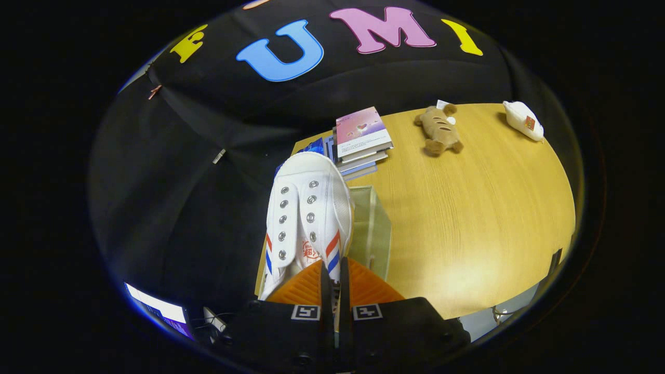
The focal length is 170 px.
- From this vantage point, how far off is the spot at (463, 266)?
A: 1.007 meters
B: 0.506 meters
C: 0.254 meters
D: 2.006 meters
- C
- If you measured from the camera, would the white shoe located at (306, 213) or the spot at (395, 91) be closer?
A: the spot at (395, 91)
B: the white shoe located at (306, 213)
- B
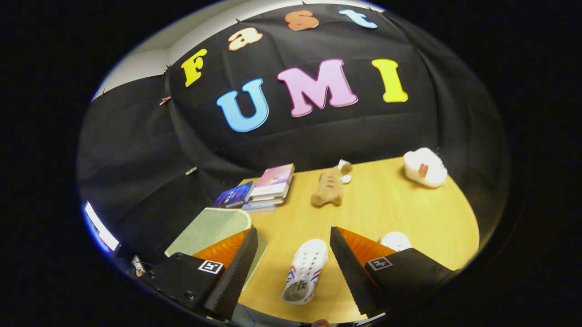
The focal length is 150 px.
- From this vantage point, how far off is the spot at (387, 102)?
A: 0.409 meters
B: 0.592 meters
- B
- If you measured from the camera, would the table located at (409, 213) or the white shoe located at (303, 271) be closer?
A: the white shoe
B: the table
- A
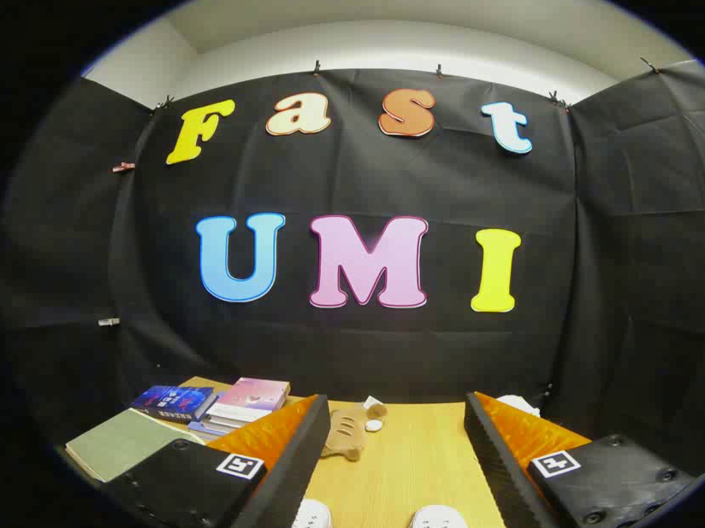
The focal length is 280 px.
- From this vantage point, how far off is the spot at (293, 289)?
A: 0.864 meters
B: 0.187 meters
C: 0.402 meters
D: 1.858 meters
- A
- If you measured from the camera, would the brown plush toy located at (349, 433) or the spot at (450, 196) be closer?
A: the spot at (450, 196)
B: the brown plush toy located at (349, 433)
- B
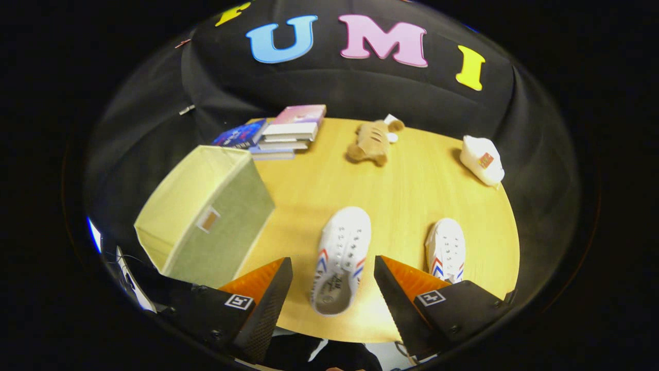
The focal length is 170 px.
- From this vantage point, how far off is the spot at (339, 118)?
A: 0.728 meters
B: 1.510 meters
- A
- If you measured from the camera, would the storage box located at (206, 211) or the brown plush toy located at (371, 142) be closer?
A: the brown plush toy
B: the storage box
- B
